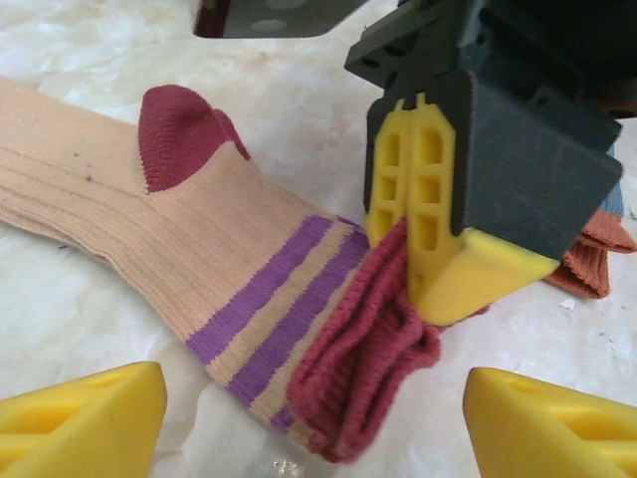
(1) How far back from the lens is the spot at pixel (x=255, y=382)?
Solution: Roughly 5.5 in.
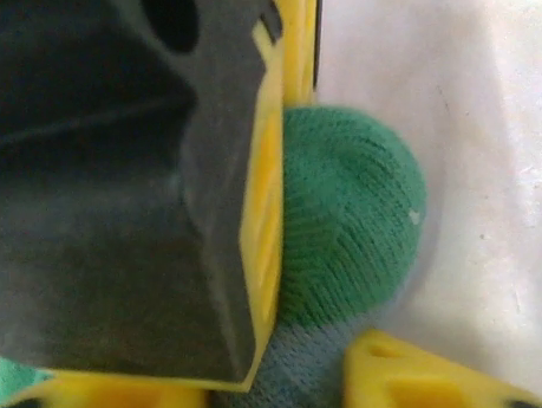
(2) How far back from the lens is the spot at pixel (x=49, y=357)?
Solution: Roughly 2.4 in.
